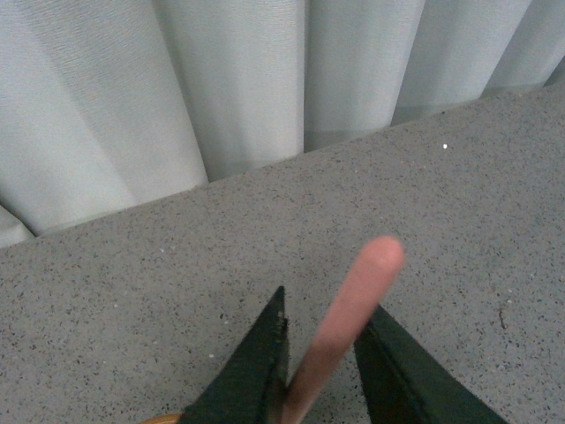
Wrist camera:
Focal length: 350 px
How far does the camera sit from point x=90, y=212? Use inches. 13.1 in
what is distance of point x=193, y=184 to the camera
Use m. 0.350 m
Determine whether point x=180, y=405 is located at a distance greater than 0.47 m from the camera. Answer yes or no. no
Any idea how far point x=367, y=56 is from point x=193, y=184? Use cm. 21.1 cm
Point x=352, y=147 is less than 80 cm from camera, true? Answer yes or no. yes
